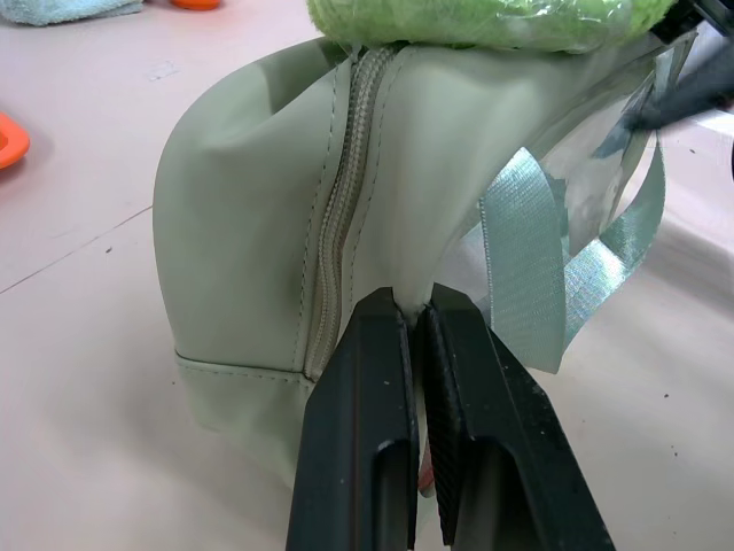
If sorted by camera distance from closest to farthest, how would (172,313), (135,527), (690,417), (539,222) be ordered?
1. (539,222)
2. (172,313)
3. (135,527)
4. (690,417)

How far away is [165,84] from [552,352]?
0.398m

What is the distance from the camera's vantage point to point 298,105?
0.326 feet

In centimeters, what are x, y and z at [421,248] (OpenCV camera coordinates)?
(1.0, -0.5, 8.6)

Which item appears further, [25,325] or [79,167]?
[79,167]

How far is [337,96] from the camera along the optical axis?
95 millimetres

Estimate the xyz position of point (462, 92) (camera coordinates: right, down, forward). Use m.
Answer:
(0.018, -0.035, 0.086)

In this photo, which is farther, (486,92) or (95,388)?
(95,388)

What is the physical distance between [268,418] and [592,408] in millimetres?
172

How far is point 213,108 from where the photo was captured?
4.49 inches

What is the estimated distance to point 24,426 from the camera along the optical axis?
0.587 feet

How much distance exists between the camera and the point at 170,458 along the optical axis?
178 mm

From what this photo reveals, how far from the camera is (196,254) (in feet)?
0.394

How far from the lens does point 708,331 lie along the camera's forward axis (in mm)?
286

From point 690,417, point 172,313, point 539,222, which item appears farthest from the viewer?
point 690,417

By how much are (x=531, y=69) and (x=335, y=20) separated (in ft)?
0.134

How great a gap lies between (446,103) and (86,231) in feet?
0.821

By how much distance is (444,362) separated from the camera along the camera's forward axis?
0.225ft

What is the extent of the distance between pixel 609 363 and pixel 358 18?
0.236 meters

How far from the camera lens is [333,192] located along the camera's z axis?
0.338ft

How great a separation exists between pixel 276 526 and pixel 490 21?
6.86 inches

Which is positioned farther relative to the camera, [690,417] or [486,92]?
[690,417]

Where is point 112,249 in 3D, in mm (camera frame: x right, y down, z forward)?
(-145, -14, 254)
